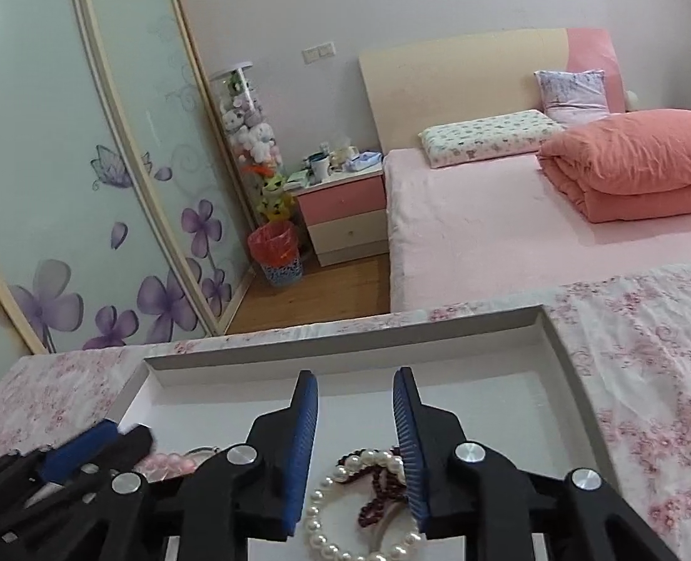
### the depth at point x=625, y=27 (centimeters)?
144.9 centimeters

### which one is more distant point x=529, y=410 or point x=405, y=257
point x=405, y=257

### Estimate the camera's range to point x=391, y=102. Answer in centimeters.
185.9 centimeters

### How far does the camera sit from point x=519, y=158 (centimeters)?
144.3 centimeters

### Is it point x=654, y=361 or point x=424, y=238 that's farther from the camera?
point x=424, y=238

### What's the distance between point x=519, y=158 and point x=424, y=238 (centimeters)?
71.4 centimeters

